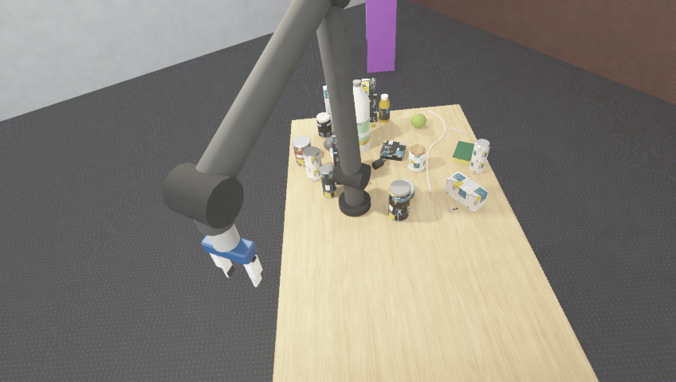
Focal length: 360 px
Farther one, the point at 331,341 or the sponge at pixel 463,153?
sponge at pixel 463,153
Farther one, the box at pixel 393,150 or the point at 481,134?
point at 481,134
Farther one, the jar at pixel 324,125 or the point at 607,187?
point at 607,187
Farther one, the point at 464,269 or the point at 296,148?
point at 296,148
Farther one, the point at 320,312 or the point at 372,105?
point at 372,105
How far is the jar at pixel 324,125 away from the sponge at pixel 463,153? Give it in meters.
0.59
